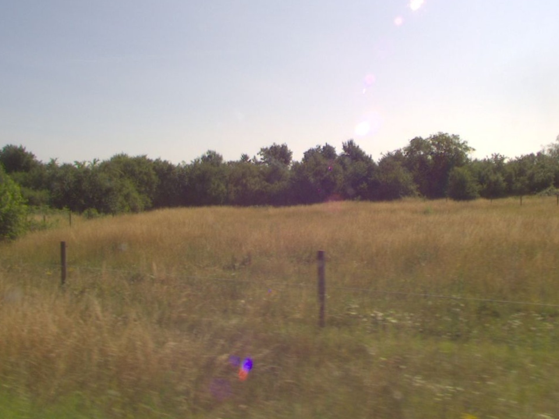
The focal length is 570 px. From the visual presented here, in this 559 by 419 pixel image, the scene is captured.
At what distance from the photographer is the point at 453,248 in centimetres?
1670

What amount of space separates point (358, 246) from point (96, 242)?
36.8 ft

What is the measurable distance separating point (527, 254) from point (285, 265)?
7355 mm

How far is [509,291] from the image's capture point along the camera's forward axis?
36.8 feet

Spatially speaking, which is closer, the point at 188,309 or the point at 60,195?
the point at 188,309

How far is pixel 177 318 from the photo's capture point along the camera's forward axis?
32.7 feet

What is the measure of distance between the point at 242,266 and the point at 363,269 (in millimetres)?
3941

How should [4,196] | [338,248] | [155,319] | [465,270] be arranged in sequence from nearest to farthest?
1. [155,319]
2. [465,270]
3. [338,248]
4. [4,196]

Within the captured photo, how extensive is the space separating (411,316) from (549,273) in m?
5.45

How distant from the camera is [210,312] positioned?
959cm

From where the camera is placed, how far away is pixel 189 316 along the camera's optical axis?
9256mm

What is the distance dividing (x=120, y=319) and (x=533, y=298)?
7.72 m

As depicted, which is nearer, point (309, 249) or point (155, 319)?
point (155, 319)

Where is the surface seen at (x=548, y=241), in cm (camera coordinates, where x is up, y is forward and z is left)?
(-99, 1796, -861)

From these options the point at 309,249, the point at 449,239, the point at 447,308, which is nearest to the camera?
the point at 447,308

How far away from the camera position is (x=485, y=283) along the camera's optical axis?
1287 centimetres

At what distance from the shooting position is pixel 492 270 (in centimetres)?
1363

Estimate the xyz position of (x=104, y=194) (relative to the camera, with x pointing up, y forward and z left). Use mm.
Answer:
(1637, 63088, 18971)

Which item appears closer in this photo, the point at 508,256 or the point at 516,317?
the point at 516,317

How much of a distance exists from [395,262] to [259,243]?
6.89 m

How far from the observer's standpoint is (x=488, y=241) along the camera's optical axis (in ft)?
54.5

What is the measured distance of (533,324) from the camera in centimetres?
975

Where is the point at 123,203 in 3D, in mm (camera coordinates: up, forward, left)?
(646, 70308, 18857)
